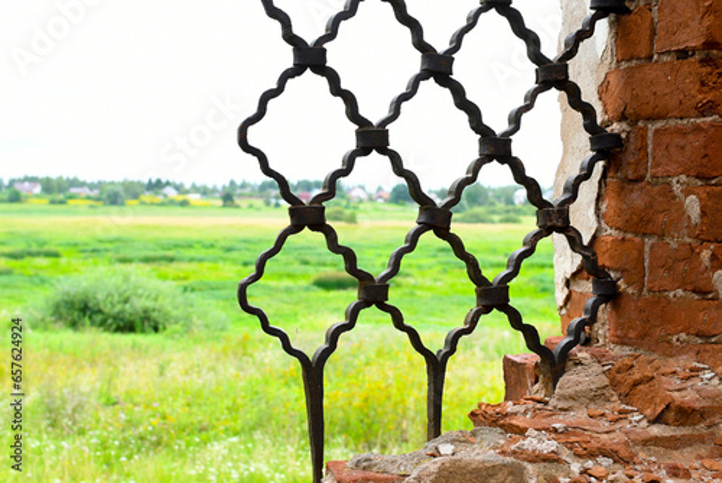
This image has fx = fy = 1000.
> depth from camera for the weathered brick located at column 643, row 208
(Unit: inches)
approx. 55.9 inches
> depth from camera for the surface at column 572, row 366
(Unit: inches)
approx. 57.0 inches
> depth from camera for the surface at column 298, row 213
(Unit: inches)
approx. 50.6 inches
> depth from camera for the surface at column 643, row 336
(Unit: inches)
approx. 56.2 inches
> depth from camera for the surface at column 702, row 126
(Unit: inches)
approx. 54.0 inches
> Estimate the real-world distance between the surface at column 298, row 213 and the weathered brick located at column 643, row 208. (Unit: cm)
approx. 49.8 centimetres
